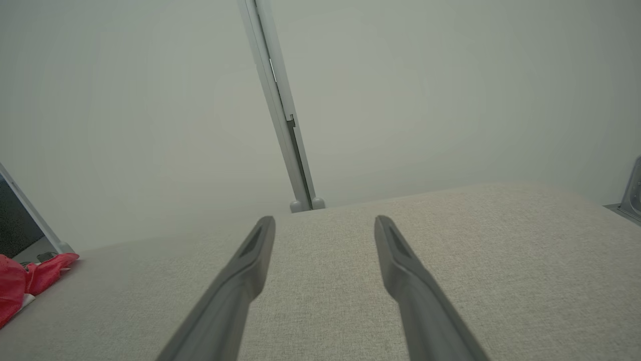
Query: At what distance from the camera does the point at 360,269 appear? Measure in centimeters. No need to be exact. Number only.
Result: 29
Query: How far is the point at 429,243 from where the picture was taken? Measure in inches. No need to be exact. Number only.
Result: 12
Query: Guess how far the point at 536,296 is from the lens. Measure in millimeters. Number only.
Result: 216
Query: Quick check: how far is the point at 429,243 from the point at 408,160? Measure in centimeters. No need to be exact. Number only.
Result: 46
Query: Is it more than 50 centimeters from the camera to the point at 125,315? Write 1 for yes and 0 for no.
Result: 0
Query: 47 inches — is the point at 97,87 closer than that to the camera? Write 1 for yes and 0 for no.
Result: 1
